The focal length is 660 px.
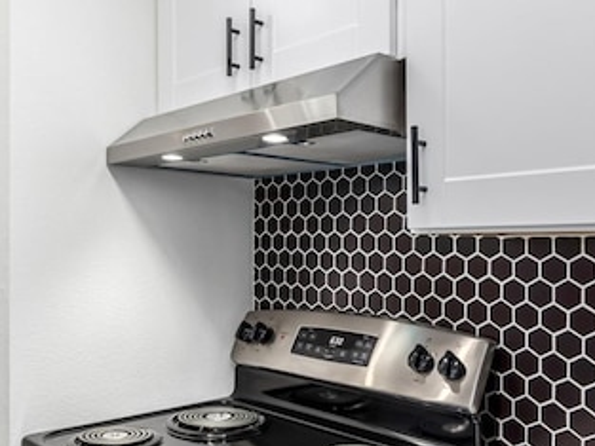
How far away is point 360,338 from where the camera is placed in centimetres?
155

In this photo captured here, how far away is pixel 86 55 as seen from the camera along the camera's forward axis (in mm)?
1607

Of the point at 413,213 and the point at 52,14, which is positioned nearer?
the point at 413,213

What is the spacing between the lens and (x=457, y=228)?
106 cm

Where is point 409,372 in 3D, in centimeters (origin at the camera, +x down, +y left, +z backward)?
(33, -24, -142)

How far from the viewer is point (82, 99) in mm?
1600

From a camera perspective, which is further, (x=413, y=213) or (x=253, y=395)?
(x=253, y=395)

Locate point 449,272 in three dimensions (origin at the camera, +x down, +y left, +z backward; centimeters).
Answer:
(11, -34, -146)

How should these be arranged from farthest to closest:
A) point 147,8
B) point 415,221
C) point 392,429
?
point 147,8
point 392,429
point 415,221

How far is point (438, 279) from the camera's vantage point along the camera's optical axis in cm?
147

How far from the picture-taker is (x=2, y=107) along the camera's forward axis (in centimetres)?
150

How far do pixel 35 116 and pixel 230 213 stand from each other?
59 cm

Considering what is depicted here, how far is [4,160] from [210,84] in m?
0.50

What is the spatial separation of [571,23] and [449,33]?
197 millimetres

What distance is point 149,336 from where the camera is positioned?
169 centimetres

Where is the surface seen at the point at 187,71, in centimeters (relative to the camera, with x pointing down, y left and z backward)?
(-37, 27, -160)

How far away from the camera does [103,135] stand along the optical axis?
1633 mm

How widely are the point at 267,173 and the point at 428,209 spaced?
80cm

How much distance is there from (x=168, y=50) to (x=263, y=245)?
599mm

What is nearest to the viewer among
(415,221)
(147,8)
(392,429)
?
(415,221)

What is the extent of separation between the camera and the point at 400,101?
1150mm

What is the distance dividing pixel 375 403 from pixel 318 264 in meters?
0.42
